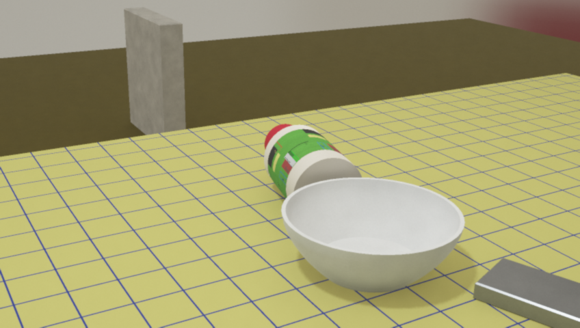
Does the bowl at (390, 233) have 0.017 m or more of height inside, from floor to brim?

Yep

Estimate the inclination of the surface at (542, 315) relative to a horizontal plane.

~90 deg

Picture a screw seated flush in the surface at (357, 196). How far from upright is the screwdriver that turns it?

~64 deg

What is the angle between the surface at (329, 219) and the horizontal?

~53 deg

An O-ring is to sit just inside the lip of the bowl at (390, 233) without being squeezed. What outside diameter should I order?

~0.096 m

